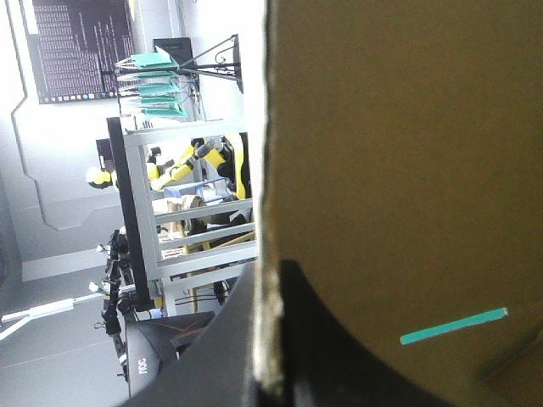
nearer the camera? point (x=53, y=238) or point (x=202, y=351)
point (x=202, y=351)
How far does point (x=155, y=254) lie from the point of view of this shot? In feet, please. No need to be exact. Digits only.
5
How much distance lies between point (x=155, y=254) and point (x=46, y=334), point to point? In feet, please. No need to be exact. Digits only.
9
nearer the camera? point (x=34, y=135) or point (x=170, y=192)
point (x=170, y=192)
